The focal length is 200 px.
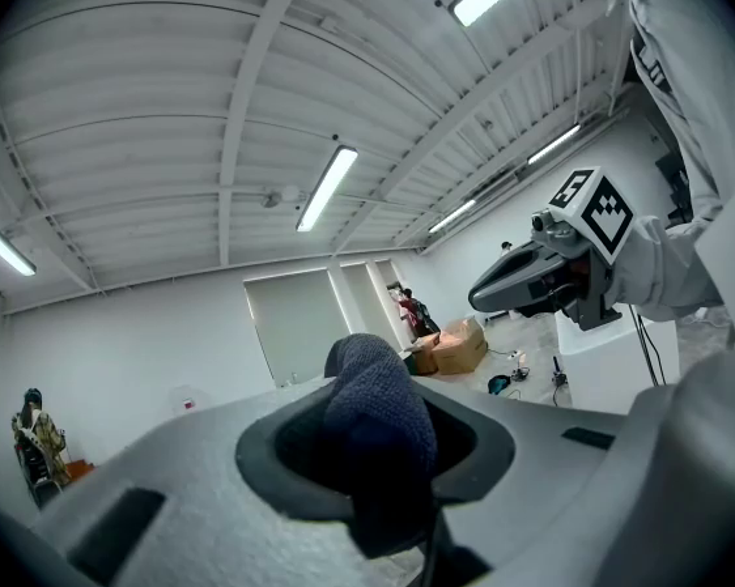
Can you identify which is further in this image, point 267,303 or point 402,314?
point 402,314

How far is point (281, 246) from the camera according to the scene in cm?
289.3

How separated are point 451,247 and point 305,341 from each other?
394.4 centimetres

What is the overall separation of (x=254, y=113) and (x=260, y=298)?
2.37 metres

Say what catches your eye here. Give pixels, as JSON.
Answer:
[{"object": "ribbed white ceiling", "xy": [148, 105]}]

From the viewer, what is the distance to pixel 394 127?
5.136 ft

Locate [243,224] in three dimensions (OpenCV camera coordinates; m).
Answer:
(-1.470, -0.808, 2.033)

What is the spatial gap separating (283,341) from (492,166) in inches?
172.66

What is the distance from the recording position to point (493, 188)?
128.97 inches

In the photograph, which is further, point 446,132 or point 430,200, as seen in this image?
point 430,200

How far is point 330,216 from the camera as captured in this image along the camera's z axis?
8.833 ft

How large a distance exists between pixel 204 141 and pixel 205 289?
1942 mm

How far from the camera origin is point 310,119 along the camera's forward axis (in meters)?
1.21

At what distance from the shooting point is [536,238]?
189 millimetres

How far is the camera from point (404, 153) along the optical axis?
1.98 metres

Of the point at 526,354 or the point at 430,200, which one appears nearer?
the point at 526,354

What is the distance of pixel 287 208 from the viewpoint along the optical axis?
7.011 ft

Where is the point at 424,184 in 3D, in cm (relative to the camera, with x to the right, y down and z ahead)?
(90.3, -171.3, 278.9)
